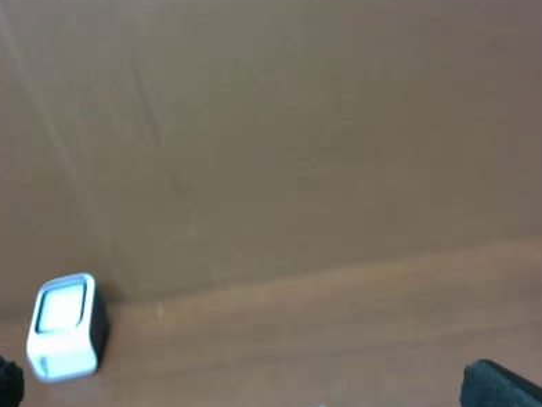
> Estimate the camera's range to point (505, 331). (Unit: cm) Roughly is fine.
about 54 cm
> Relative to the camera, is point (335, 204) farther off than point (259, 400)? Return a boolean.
true
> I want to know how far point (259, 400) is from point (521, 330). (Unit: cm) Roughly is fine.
about 32 cm
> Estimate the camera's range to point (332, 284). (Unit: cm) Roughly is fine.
about 67 cm
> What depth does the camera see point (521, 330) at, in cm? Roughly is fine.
about 53 cm
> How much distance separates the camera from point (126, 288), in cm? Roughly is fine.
about 73 cm
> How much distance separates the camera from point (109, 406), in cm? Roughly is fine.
about 55 cm
